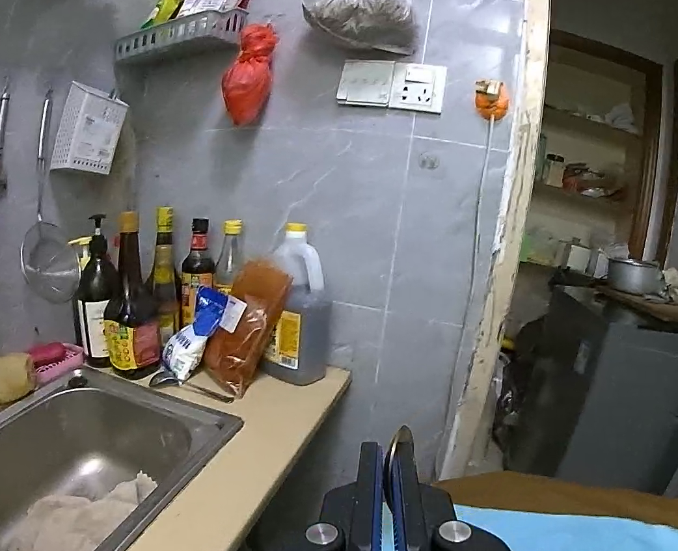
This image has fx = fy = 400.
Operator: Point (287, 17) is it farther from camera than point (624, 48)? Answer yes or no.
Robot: no
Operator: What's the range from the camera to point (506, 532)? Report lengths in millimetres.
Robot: 314 mm
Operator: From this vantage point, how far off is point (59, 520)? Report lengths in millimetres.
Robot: 388 mm
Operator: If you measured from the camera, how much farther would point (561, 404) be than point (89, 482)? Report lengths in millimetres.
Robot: 578 mm
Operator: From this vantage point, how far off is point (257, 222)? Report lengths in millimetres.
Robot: 722 mm
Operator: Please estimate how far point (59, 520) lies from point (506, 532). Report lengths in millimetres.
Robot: 592 mm
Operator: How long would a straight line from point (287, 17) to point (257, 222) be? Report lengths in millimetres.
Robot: 409 mm
